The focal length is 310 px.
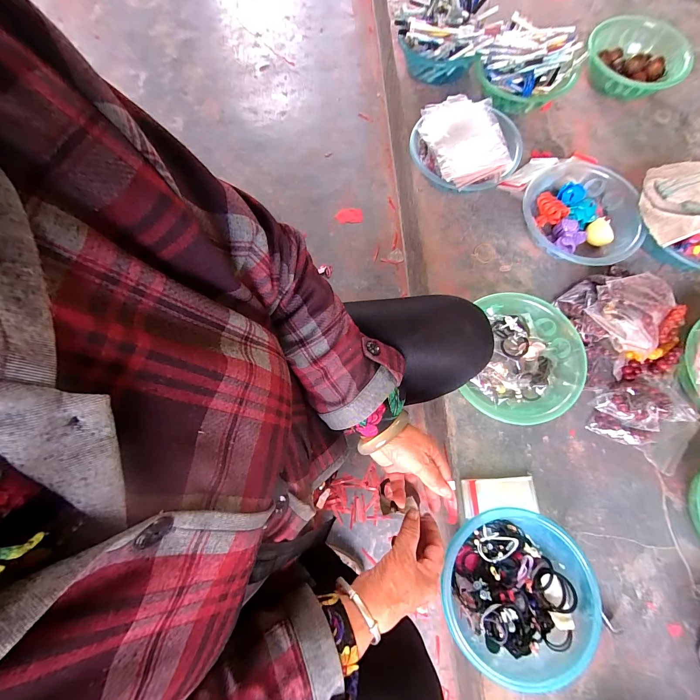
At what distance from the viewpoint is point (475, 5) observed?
724 mm

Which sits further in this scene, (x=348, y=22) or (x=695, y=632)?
(x=348, y=22)

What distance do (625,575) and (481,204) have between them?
2.493 feet

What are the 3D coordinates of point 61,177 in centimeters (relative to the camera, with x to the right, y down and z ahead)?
(-12.4, -7.4, 13.4)

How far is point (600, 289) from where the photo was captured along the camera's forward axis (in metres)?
0.585

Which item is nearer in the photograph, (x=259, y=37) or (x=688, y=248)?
(x=688, y=248)

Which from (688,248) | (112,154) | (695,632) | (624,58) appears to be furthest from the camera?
(624,58)

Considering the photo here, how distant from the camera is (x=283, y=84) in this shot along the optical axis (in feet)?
3.675

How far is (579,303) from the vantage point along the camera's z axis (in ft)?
2.033

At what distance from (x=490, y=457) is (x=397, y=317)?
0.361 metres

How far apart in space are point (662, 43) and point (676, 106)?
0.147m

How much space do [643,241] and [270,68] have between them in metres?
1.304

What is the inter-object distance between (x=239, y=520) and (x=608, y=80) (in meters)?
1.134

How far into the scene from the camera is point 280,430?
0.238m

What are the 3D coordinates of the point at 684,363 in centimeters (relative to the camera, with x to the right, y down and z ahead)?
(58.8, 2.4, 55.1)

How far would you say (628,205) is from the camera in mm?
636

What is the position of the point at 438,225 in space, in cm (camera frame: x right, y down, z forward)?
(20.0, -28.1, 71.1)

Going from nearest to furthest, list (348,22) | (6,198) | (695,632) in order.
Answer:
(6,198) → (695,632) → (348,22)

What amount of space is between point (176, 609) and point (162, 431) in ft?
0.318

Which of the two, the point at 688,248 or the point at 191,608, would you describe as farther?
the point at 688,248

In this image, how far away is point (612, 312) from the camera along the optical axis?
569 millimetres

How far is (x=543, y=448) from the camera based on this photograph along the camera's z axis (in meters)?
0.585

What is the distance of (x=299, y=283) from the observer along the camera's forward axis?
0.311 m
